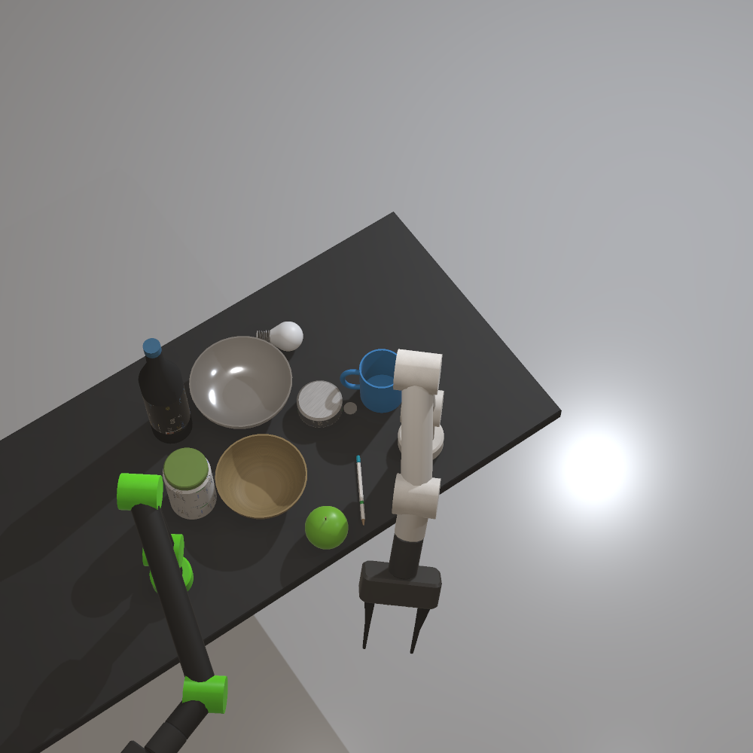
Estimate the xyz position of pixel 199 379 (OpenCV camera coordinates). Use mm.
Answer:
(-330, 5, 3034)

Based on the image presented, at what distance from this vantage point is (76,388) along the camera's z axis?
3872 mm

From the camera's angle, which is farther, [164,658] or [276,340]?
[276,340]

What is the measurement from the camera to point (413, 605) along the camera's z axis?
2631 millimetres

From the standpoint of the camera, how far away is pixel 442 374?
10.069 ft

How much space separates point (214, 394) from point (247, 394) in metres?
0.061

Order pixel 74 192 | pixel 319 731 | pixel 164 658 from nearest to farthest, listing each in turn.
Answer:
1. pixel 164 658
2. pixel 319 731
3. pixel 74 192

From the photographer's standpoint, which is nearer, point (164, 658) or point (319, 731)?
point (164, 658)

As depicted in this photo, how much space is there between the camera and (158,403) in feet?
9.395

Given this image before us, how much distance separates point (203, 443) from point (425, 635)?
839 mm

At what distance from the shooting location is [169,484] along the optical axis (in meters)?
2.832

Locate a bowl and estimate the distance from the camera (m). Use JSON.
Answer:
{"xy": [240, 382], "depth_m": 3.060}

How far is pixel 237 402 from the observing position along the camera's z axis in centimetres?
303.9

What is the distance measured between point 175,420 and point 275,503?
0.236 meters

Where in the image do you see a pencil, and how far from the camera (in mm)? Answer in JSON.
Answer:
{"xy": [361, 489], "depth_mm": 2949}

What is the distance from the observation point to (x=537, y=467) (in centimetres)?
376.4

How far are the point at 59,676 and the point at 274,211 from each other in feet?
5.381

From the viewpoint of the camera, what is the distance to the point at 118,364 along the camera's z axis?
3.902 m

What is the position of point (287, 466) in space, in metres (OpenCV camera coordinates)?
(-0.163, 0.164, 2.961)
